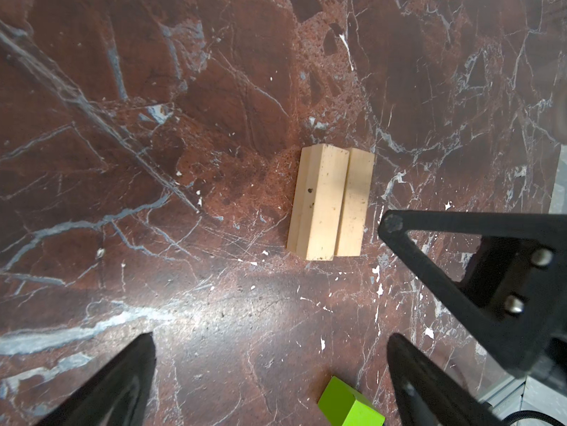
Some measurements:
How far does pixel (60, 382) lie from the point of view of this shot?
=> 0.125 m.
Is pixel (424, 299) more in the foreground than pixel (325, 159)?
=> No.
Depth-wise, which is further back, pixel (348, 307) or pixel (254, 64)?
=> Pixel (348, 307).
Pixel (21, 279) closer than 0.2 m to the lens?
=> Yes.
the depth at pixel (121, 135)?
=> 0.126 m.
